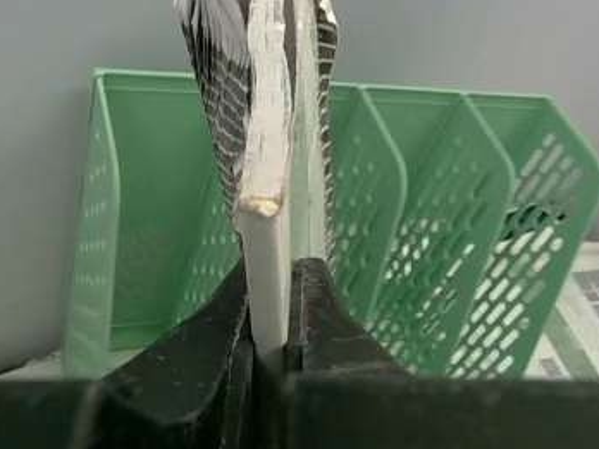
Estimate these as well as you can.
Q1. Let me know the depth of the point at (422,262). Use cm. Round it.
A1. 51 cm from the camera.

Q2. For this image, determine the depth of the point at (544,209). Use cm. Round it.
A2. 50 cm, roughly.

Q3. how much further is the point at (47,274) than the point at (105,43) from the cam
Use cm. Round it.
A3. By about 13 cm.

Q4. camera to the point at (324,369) longer than camera to the point at (200,136)?
A4. Nope.

Q5. Could you estimate how far the point at (436,112) is from the camera in cm? Round it.
A5. About 46 cm from the camera.

Q6. How far would I have to move to get from the point at (200,136) to the point at (105,43) in a straight line in cm? Round it.
A6. Around 8 cm, point to point.

